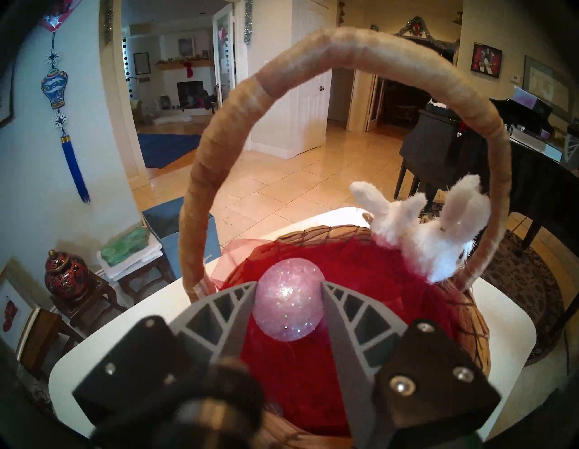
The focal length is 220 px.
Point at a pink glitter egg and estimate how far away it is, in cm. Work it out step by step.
Pixel: (288, 307)
Endpoints: (287, 341), (289, 258)
Size in the image = √((289 - 287)² + (341 - 258)²) = 83 px
True size ≈ 4.6 cm
Distance = focal length × true size / size in the image = 220 × 4.6 / 83 = 12.2 cm
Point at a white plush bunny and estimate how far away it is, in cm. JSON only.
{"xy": [395, 217], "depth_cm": 20.4}
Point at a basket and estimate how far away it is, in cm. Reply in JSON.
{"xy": [389, 56], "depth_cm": 6.5}
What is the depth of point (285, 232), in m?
0.44
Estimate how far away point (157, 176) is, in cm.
253.4
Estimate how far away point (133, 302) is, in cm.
108.6
